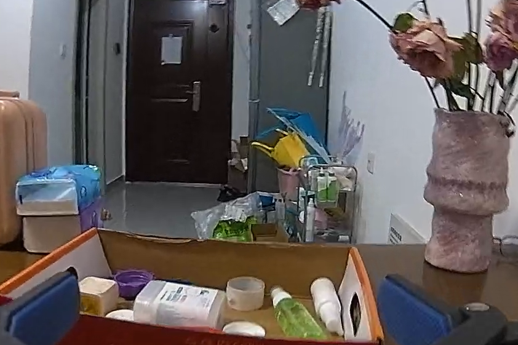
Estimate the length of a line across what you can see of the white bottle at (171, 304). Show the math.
Physical size ~ 8.7 cm
Edge pixels: (135, 300), (224, 310)
Size in pixels = sqrt((224 - 135)**2 + (310 - 300)**2) = 90 px
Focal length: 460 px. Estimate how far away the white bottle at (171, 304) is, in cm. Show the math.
Depth = focal length * physical size / size in pixels = 460 * 8.7 / 90 = 44.5 cm
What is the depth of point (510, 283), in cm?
55.8
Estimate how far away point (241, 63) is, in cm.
483.2
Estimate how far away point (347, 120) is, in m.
2.522
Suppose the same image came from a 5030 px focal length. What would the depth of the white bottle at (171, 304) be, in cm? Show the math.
Depth = focal length * physical size / size in pixels = 5030 * 8.7 / 90 = 486.2 cm
